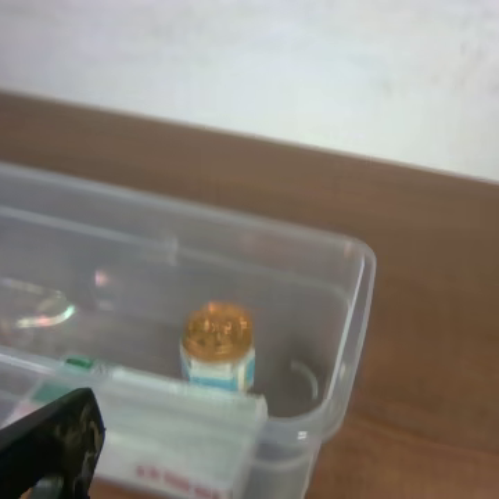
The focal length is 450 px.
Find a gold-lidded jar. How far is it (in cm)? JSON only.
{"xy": [218, 334], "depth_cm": 25.1}
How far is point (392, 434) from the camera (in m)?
0.274
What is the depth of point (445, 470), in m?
0.258
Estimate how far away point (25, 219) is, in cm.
30.5
